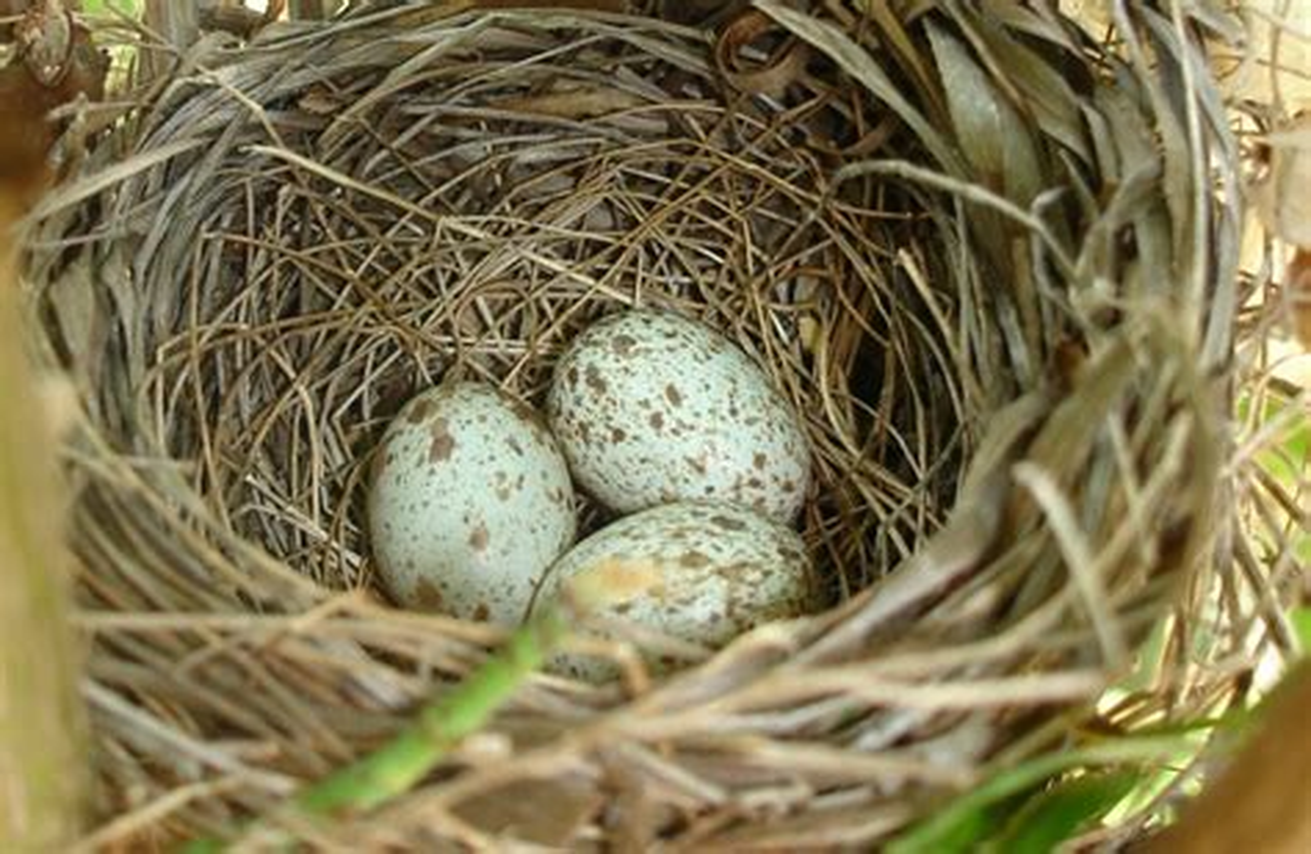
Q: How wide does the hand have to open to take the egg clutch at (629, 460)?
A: Around 4.1 centimetres, I'd say.
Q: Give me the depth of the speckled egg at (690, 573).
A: It's roughly 25.0 centimetres from the lens.
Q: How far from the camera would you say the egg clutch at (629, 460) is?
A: Estimated at 27.6 centimetres.
